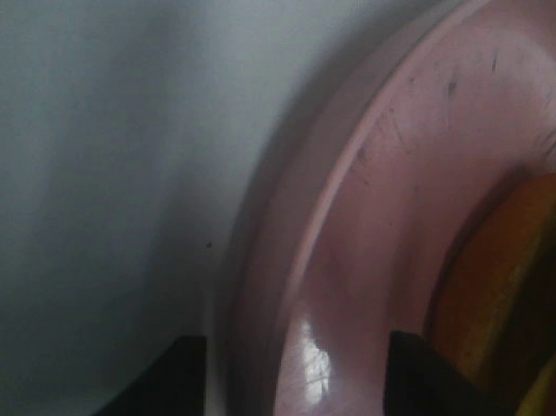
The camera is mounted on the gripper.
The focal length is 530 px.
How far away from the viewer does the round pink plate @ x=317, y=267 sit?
12.7 cm

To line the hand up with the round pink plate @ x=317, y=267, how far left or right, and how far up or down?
0.5 cm to the right, 1.9 cm up

